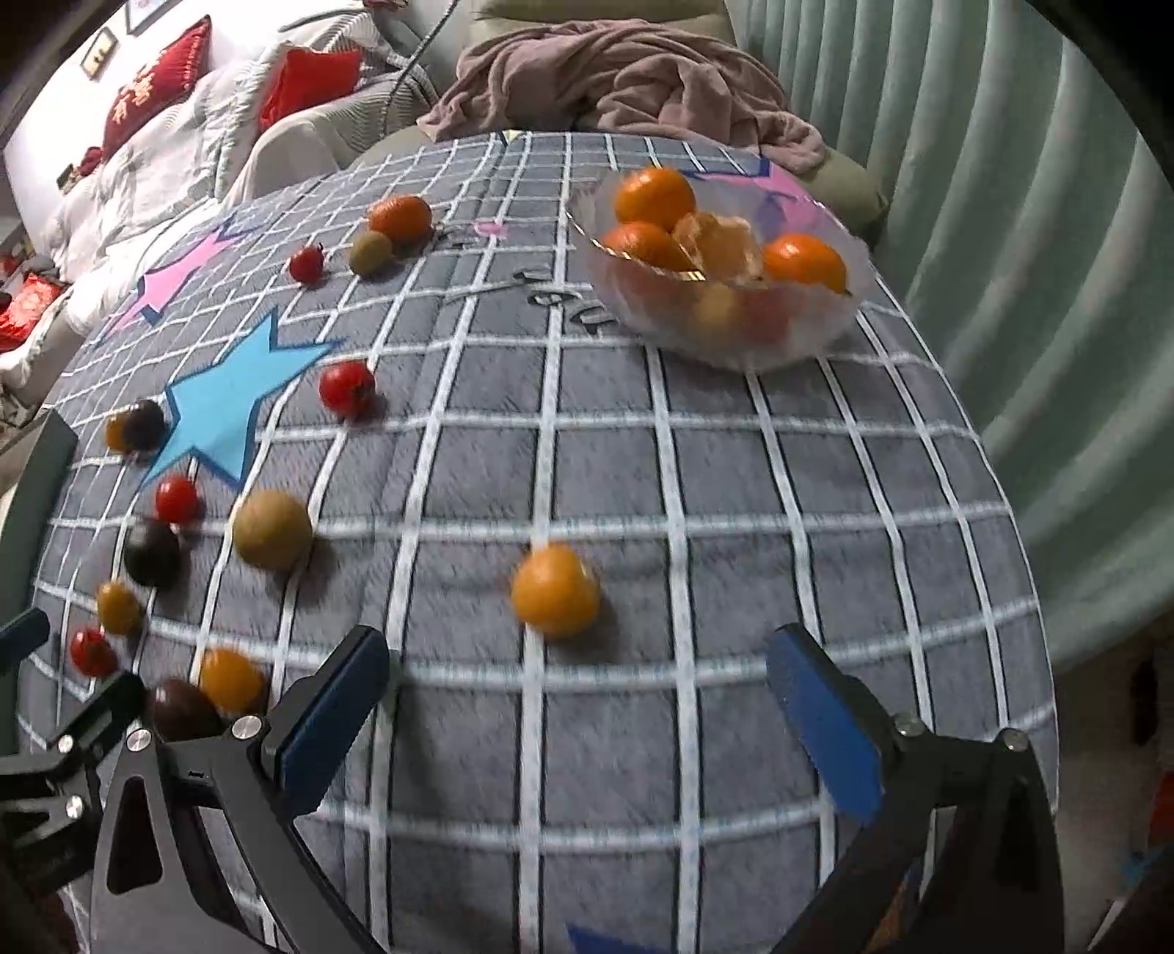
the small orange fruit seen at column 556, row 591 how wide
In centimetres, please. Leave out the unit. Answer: 2.1
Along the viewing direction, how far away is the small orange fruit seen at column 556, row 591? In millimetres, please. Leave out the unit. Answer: 104
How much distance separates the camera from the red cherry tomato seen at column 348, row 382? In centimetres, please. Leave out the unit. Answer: 14.5
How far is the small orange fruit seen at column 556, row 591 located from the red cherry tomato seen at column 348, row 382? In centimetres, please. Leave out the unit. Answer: 10.9
